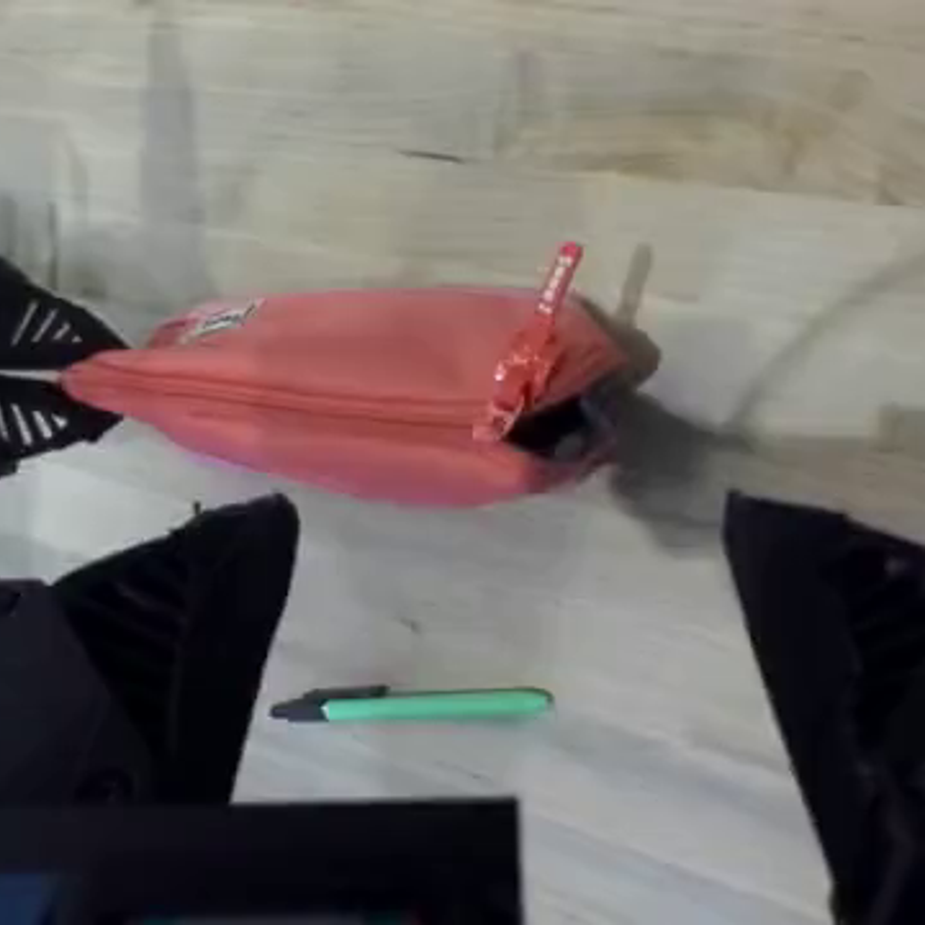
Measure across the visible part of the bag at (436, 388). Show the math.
True span ≈ 18.3 cm
Edges: (164, 432), (626, 358)
Span in the image = √((626 − 164)² + (432 − 358)²) = 468 px
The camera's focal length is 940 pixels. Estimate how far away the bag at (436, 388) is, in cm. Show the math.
Depth = focal length × true span / span in the image = 940 × 18.3 / 468 = 36.8 cm
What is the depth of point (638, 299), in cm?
38.1
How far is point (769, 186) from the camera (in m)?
0.357
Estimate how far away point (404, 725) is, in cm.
44.6
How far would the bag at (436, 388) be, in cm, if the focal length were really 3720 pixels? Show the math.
Depth = focal length × true span / span in the image = 3720 × 18.3 / 468 = 145.5 cm
